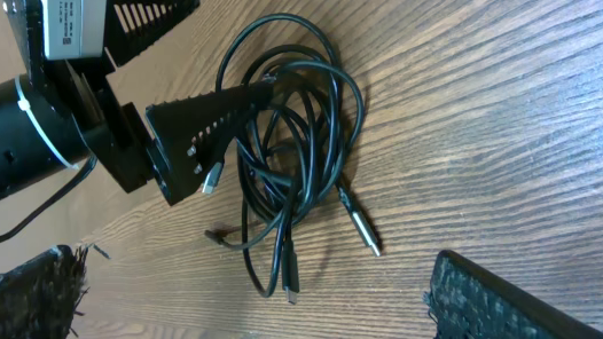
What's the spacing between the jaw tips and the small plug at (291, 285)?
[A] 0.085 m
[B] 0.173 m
[B] 0.173 m
